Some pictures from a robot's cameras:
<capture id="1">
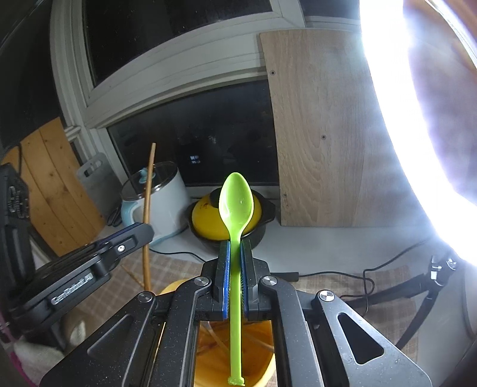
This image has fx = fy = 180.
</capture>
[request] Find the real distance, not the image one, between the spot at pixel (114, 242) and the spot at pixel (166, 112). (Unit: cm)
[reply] 44.3
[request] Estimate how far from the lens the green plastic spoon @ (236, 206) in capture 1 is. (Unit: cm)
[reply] 12.8
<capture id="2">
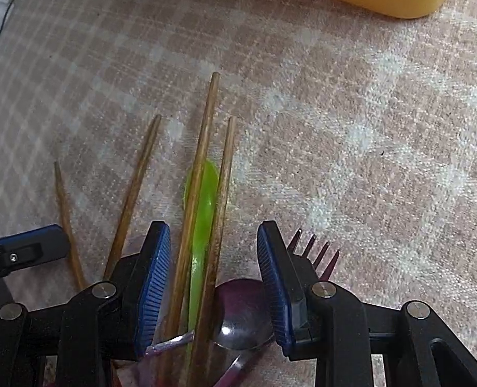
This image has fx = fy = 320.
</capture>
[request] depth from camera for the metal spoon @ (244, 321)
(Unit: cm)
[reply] 13.0
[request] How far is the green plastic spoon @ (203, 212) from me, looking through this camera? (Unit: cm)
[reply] 15.8
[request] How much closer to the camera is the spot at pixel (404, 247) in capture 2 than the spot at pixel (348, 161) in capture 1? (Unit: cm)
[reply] 17.0
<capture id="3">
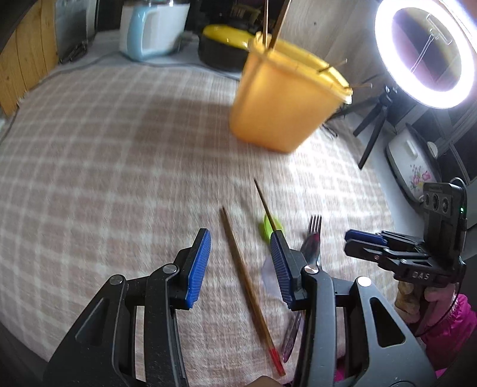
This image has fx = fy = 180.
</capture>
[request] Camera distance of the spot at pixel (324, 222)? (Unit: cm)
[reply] 24.7
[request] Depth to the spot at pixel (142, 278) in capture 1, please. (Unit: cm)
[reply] 35.6
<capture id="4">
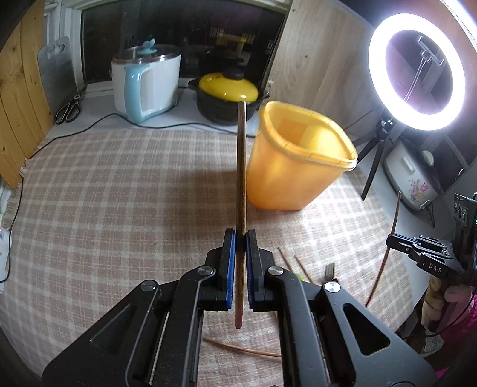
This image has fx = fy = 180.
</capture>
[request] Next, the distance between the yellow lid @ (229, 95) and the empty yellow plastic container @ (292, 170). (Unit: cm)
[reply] 23.7
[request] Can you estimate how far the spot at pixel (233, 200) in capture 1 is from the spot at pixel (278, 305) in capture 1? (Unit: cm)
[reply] 8.0
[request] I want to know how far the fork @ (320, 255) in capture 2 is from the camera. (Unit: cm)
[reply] 12.3
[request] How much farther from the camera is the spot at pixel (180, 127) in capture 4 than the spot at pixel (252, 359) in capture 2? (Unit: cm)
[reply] 22.5
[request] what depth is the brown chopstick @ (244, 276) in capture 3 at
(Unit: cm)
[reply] 17.5
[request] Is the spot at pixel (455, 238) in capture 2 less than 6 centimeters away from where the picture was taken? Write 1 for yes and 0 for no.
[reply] 0
